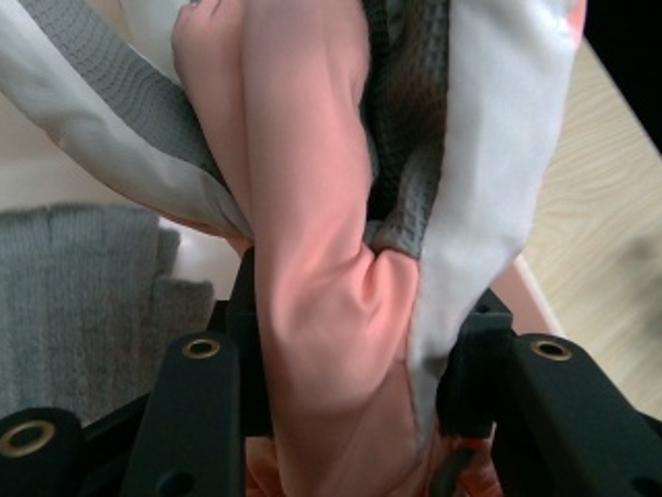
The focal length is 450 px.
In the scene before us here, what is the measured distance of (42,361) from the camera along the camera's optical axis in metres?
0.180

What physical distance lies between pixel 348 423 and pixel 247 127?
52mm

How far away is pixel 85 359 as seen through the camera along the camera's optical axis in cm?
18.8

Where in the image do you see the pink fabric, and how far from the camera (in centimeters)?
[315,342], 7.0 centimeters

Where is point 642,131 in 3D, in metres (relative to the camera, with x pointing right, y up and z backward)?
(0.392, 0.148, -0.583)

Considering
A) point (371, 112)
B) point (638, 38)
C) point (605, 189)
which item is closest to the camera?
point (371, 112)

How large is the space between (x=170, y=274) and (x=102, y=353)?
0.053 m

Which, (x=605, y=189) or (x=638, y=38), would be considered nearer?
(x=605, y=189)

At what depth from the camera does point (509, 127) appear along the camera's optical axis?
0.210ft

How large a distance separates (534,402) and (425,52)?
0.052 m

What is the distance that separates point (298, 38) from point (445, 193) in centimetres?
3.2

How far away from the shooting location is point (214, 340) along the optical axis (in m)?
0.072

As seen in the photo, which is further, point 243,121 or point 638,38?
point 638,38

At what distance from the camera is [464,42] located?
6.1 centimetres

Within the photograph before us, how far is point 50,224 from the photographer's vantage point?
198 millimetres

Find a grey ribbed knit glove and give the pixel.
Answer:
(67, 301)

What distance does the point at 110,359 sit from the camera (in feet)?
0.631

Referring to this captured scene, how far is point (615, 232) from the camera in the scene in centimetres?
46.6

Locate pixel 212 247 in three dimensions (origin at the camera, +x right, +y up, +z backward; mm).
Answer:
(-68, 1, -251)
